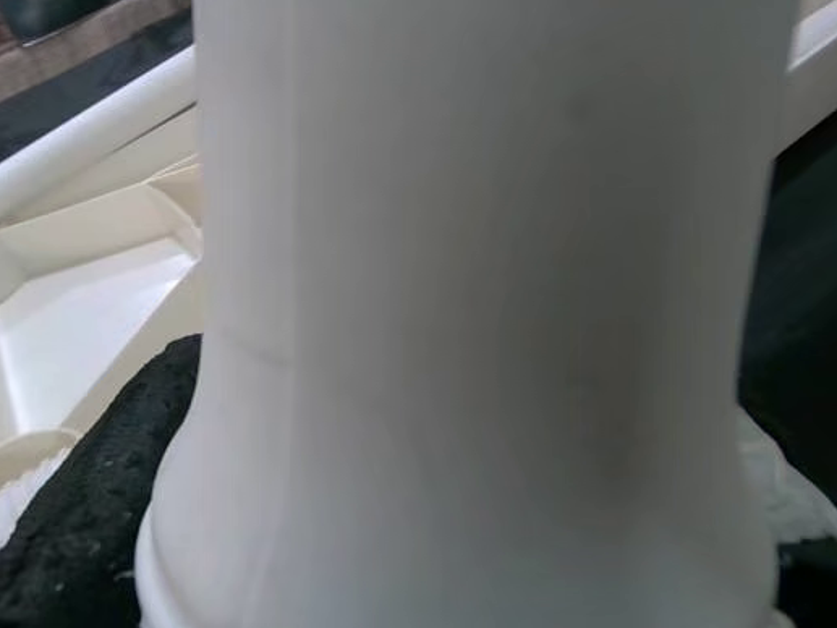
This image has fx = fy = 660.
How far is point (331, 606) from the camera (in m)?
0.050
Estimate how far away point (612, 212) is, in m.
0.051
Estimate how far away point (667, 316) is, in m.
0.056
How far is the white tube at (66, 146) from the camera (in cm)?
39.9
